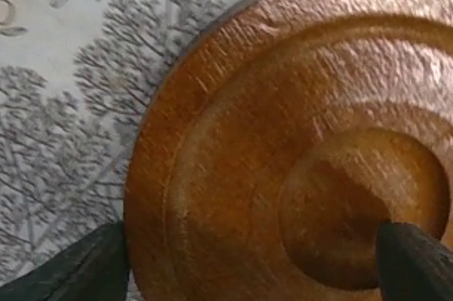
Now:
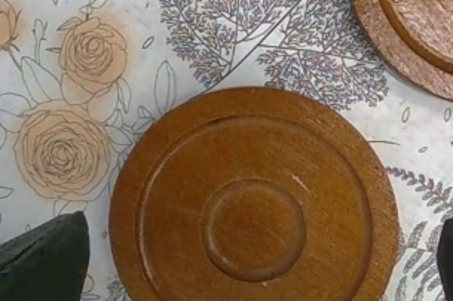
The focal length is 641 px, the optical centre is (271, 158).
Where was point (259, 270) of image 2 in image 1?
out of view
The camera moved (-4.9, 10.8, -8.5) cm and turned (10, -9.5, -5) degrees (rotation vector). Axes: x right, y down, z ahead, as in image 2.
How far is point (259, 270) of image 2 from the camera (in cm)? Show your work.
Match in image 1: out of view, so can't triangulate
Depth: about 24.7 cm
